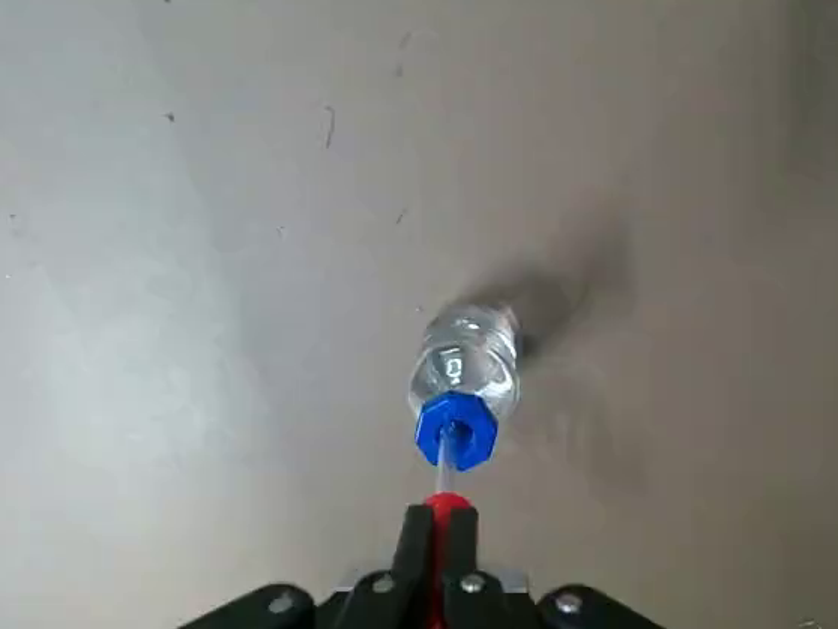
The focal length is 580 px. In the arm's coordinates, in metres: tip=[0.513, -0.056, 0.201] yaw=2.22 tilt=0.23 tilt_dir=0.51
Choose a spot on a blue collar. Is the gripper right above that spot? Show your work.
Blue collar: pixel (452, 430)
Spot straight below the gripper: (469, 344)
Offset right in the image ≈ -0.005 m
Offset up in the image ≈ -0.018 m
Image right, in the arm's axes = (cos(yaw), sin(yaw)) = (cos(2.22), sin(2.22)) = (-0.605, 0.797)
Image up, in the arm's axes = (-sin(yaw), cos(yaw)) = (-0.797, -0.605)
Move = offset right × image right + offset up × image up = -0.005 × (-0.605, 0.797) + (-0.018) × (-0.797, -0.605) = (0.017, 0.007) m
Goal = tip + move = (0.513, -0.056) + (0.017, 0.007) = (0.530, -0.049) m
Distance to move = √(0.017² + 0.007²) = 0.018 m
Lined up (within 0.02 m)? 0.018 < 0.02, so yes
